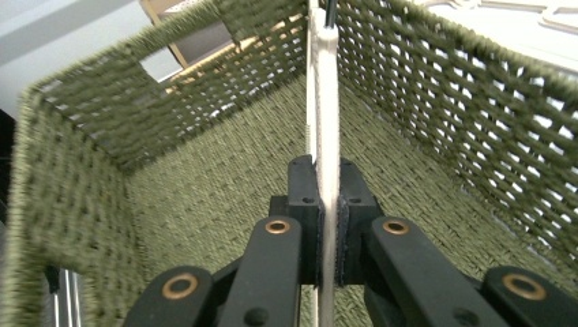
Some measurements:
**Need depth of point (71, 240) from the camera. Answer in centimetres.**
~17.7 centimetres

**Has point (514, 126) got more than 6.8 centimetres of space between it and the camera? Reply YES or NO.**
YES

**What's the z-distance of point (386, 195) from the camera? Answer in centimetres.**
~23.7 centimetres

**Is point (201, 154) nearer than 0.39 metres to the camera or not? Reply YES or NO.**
YES

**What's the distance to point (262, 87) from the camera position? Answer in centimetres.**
~33.3 centimetres

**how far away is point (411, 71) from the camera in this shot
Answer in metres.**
~0.213 metres

